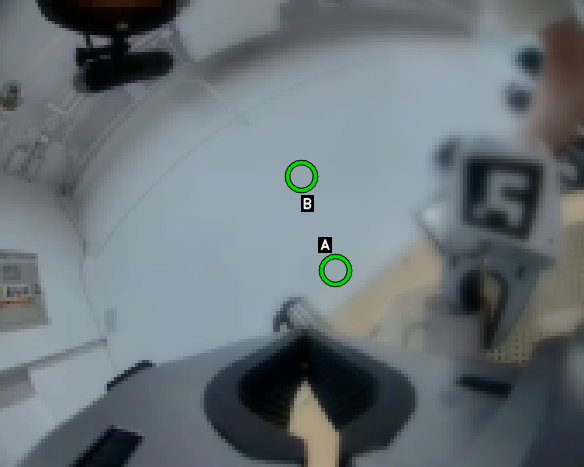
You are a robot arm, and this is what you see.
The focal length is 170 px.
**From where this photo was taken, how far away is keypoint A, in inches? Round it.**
About 37 in.

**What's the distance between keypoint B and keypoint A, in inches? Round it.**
About 23 in.

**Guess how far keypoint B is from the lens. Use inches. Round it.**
About 40 in.

